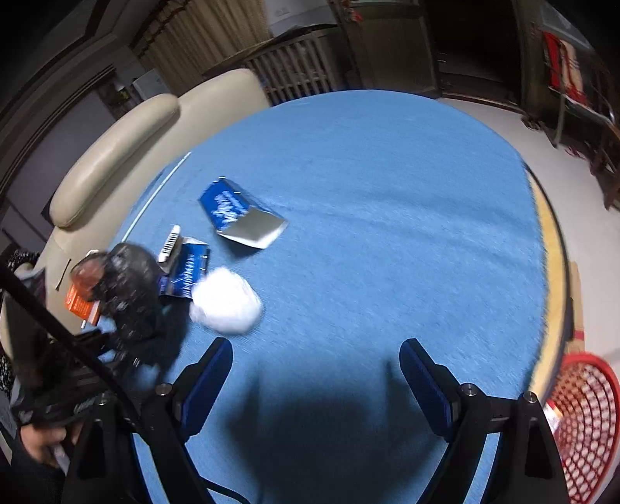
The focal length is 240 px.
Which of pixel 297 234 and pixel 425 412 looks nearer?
pixel 425 412

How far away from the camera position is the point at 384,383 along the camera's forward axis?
13.0 centimetres

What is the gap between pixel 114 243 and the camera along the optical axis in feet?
1.516

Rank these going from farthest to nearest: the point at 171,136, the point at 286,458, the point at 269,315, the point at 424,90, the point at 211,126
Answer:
the point at 424,90, the point at 211,126, the point at 171,136, the point at 269,315, the point at 286,458

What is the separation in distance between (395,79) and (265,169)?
179.5 cm

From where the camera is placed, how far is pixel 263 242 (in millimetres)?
238

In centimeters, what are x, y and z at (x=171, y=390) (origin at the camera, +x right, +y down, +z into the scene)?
(-5.1, 4.9, 6.5)

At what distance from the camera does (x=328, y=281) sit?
192 mm

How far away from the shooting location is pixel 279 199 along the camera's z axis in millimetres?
284

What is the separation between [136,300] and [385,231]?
213mm

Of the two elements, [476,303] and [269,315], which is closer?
[476,303]

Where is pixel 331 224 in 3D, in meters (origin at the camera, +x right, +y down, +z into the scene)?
(0.020, -0.027, 0.229)

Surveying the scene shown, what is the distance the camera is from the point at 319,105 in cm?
46.8

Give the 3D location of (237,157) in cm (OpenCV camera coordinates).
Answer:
(-14.2, -18.7, 42.8)

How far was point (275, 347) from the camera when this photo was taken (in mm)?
172

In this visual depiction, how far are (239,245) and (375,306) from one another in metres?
0.163

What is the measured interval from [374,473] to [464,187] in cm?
25.7

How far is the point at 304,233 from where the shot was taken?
0.234 m

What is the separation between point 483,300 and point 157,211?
551 mm

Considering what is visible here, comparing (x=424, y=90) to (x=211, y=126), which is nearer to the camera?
(x=211, y=126)

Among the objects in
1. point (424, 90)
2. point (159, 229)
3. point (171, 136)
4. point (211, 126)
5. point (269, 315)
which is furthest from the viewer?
point (424, 90)

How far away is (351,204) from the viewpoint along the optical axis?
9.31 inches

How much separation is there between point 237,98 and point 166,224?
615 mm
